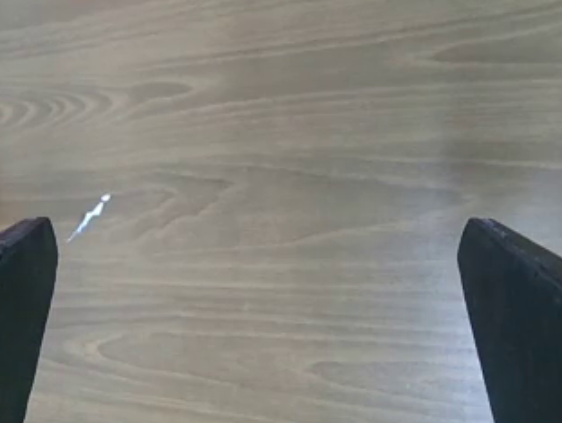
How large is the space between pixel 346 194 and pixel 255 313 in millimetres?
89

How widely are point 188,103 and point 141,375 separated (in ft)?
0.574

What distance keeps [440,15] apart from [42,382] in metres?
0.353

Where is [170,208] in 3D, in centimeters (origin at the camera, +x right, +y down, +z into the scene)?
(-6.8, -0.2, 43.4)

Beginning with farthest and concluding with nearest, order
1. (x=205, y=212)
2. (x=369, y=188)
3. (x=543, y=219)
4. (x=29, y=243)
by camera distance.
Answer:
(x=205, y=212)
(x=369, y=188)
(x=543, y=219)
(x=29, y=243)

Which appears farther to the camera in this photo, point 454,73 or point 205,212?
point 205,212

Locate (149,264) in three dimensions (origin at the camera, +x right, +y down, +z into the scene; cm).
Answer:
(-8.3, 3.4, 44.3)

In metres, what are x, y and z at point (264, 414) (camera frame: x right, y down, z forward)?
(-0.010, 0.120, 0.414)

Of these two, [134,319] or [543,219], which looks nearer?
[543,219]

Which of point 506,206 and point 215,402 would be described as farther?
point 215,402

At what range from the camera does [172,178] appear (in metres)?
0.432

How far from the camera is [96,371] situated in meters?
0.465

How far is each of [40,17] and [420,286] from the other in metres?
0.305

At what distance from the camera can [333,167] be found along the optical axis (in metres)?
0.388

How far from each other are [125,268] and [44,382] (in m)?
0.111

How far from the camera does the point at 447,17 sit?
14.15 inches

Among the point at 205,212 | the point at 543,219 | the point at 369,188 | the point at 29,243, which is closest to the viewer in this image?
the point at 29,243

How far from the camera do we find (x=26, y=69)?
477mm

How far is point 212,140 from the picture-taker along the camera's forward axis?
0.419m

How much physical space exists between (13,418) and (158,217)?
1.047ft

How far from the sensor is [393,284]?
37.8 centimetres

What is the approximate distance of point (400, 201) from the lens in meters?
0.374

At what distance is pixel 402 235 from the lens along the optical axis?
0.375m
